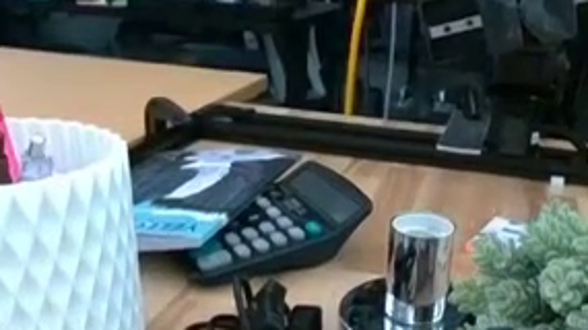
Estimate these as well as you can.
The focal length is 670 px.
(1) So which is further, the spot at (x=314, y=27) or the spot at (x=250, y=196)? Answer in a sentence.
Solution: The spot at (x=314, y=27), it's more distant.
(2) Looking at this photo, what's the depth of the spot at (x=5, y=295)? Answer in a sentence.
Solution: The spot at (x=5, y=295) sits about 0.346 m away.
(3) The spot at (x=79, y=110) — depth? Answer in a sentence.
Solution: It's roughly 0.905 m from the lens.
(4) what is distance of the spot at (x=180, y=122) to the camera
Tell me briefly.
Solution: Roughly 0.788 m from the viewpoint.
(5) Estimate the distance from the camera to the spot at (x=75, y=302). Tell me briefly.
Solution: About 0.356 m from the camera.
(6) What's the range from the camera to the spot at (x=215, y=157)? Answer in a sentence.
Solution: It's roughly 0.661 m from the lens.
(7) Calculate the distance from the spot at (x=314, y=27) to the spot at (x=75, y=302). Answer in a sentence.
Solution: That's roughly 2.667 m.
